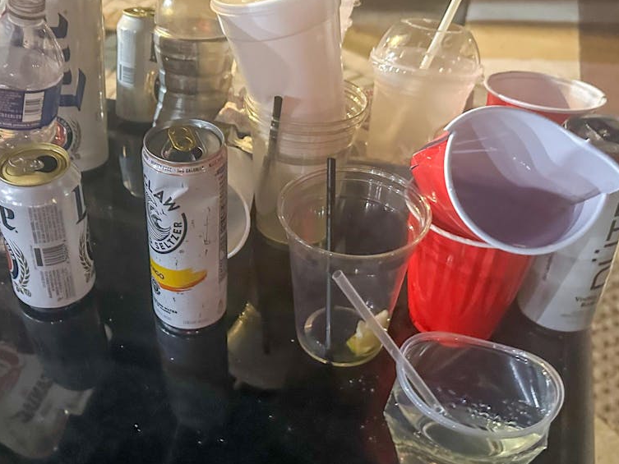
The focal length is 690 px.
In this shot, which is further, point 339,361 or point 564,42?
point 564,42

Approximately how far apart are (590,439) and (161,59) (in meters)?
0.59

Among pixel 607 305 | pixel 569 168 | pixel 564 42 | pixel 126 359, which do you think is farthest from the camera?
pixel 564 42

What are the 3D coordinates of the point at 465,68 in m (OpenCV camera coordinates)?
(0.17, -0.18, 0.77)

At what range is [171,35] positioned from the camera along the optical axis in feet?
2.54

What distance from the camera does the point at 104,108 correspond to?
2.68 feet

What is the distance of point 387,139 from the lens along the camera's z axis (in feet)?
2.62

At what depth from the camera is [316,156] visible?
671 millimetres

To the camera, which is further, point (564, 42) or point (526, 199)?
point (564, 42)

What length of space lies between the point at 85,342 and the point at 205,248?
16 cm

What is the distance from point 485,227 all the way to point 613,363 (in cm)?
101

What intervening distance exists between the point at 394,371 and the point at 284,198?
7.2 inches

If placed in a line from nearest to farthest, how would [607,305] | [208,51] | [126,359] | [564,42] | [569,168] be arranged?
1. [569,168]
2. [126,359]
3. [208,51]
4. [607,305]
5. [564,42]

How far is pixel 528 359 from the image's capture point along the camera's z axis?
54 cm

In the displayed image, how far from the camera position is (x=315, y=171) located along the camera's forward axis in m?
0.66

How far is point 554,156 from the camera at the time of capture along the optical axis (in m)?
0.51

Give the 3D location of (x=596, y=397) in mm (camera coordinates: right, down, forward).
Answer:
(541, 313, 1325)

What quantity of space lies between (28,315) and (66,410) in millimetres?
122

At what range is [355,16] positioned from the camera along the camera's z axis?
92.4 inches

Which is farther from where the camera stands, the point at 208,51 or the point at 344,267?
the point at 208,51

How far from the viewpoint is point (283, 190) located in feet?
2.08

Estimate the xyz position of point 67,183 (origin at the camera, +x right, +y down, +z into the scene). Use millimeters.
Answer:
(-201, -40, 565)

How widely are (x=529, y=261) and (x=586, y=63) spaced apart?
6.98ft
